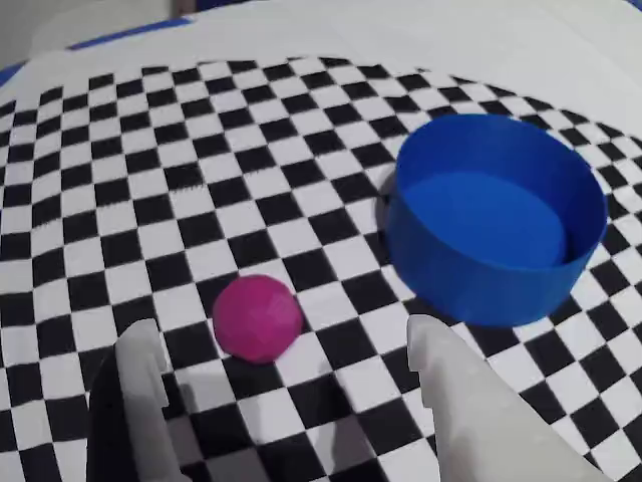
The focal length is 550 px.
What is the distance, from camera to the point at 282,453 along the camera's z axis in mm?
186

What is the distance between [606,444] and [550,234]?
0.384 ft

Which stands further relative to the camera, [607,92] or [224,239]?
[607,92]

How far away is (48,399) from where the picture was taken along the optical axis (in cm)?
18.1

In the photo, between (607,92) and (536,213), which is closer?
(536,213)

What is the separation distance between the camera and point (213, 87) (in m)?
0.333

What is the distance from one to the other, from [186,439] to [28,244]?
0.136 m

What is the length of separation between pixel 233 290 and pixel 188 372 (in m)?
0.040

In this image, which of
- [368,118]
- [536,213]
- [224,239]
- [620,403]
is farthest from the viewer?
[368,118]

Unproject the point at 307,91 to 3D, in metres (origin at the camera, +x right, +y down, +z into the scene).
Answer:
(-0.034, -0.091, 0.336)

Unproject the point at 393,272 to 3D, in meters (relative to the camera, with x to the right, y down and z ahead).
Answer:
(0.015, 0.016, 0.247)

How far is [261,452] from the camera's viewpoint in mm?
185

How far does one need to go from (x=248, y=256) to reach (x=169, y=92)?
0.492 feet

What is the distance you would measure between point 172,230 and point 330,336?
0.094 metres

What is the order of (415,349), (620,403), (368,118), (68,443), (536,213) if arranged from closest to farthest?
(415,349), (68,443), (620,403), (536,213), (368,118)

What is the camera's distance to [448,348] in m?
0.100

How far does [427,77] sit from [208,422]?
0.267 m

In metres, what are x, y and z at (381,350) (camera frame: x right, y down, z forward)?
(0.008, 0.046, 0.220)

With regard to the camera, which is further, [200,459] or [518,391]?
[518,391]

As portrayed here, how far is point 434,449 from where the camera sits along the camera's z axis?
0.629 ft

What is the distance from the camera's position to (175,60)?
0.354 metres

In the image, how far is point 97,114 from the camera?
306 millimetres

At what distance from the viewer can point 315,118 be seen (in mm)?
317
